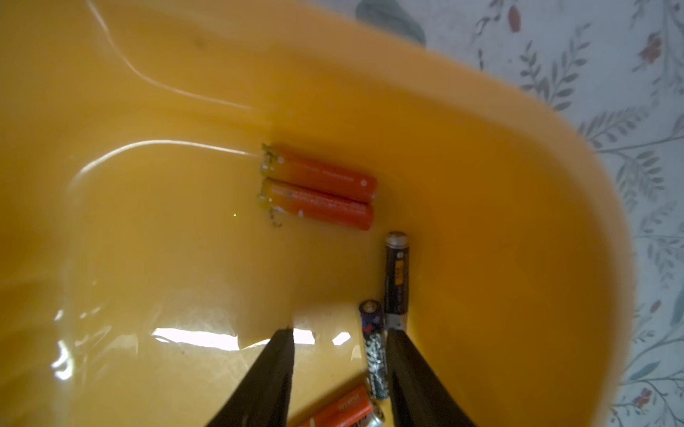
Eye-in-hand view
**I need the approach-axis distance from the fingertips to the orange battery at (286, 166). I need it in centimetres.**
Along where the gripper points, the separation between its tips and the orange battery at (286, 166) is 2.0cm.

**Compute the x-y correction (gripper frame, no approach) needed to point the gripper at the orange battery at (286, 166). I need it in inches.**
To line the gripper up with the orange battery at (286, 166) in its own frame, it should move 0.8in left and 2.5in up.

